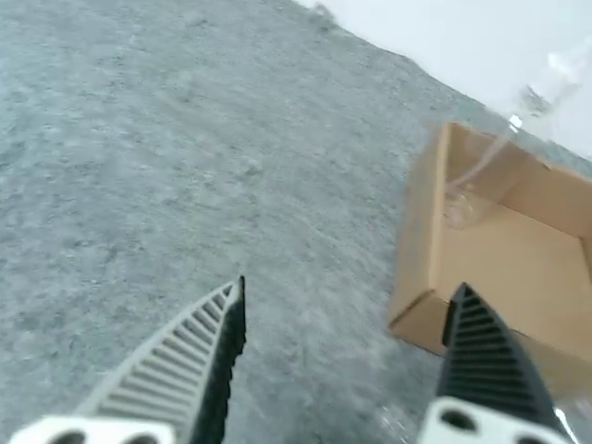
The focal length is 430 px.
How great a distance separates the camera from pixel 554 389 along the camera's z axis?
22.8cm

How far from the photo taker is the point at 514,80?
0.447m

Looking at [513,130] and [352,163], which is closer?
[513,130]

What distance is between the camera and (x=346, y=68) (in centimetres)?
42.4

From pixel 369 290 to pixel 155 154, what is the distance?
0.171 metres

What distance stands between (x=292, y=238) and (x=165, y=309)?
90 mm

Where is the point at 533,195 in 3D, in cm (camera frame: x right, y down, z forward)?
(18.6, -2.1, 33.5)

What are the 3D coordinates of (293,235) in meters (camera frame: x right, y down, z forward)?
(-0.002, 0.009, 0.279)

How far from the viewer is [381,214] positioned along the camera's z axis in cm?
31.3

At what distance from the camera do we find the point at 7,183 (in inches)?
10.14

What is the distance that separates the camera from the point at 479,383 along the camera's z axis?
87 millimetres

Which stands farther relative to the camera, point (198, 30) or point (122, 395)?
point (198, 30)

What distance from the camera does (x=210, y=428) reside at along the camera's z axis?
3.43 inches

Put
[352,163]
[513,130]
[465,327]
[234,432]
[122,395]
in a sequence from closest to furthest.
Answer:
[122,395]
[465,327]
[234,432]
[513,130]
[352,163]

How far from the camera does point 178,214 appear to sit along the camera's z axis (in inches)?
10.44

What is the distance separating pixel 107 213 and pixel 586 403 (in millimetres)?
290

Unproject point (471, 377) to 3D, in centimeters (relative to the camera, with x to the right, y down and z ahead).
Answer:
(3.7, 3.3, 9.0)

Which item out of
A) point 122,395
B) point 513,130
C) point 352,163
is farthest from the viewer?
point 352,163

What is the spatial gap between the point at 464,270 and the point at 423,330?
8.7 cm

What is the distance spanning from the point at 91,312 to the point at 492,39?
1.413 ft

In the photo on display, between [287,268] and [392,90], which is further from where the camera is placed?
[392,90]

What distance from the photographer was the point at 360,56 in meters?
0.443

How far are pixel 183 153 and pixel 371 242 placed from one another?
0.146m
